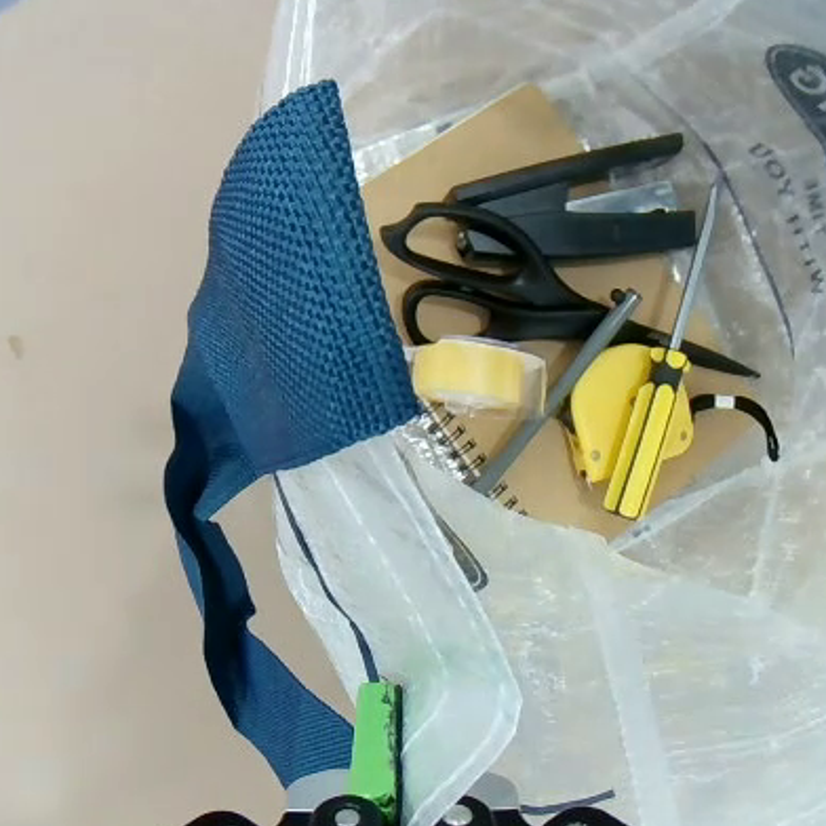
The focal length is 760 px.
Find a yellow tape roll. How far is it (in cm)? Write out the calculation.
Position in the image: (477, 374)
Opposite edges: (469, 418), (485, 341)
Span in pixels = sqrt((485 - 469)^2 + (418 - 341)^2) = 79 px
Real span ≈ 3.7 cm
Distance = focal length * real span / span in pixels = 760 * 3.7 / 79 = 35.6 cm
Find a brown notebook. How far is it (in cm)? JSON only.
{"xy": [519, 152], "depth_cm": 34.3}
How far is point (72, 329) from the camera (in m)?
0.35
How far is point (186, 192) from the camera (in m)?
0.35
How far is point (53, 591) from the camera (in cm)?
36.3
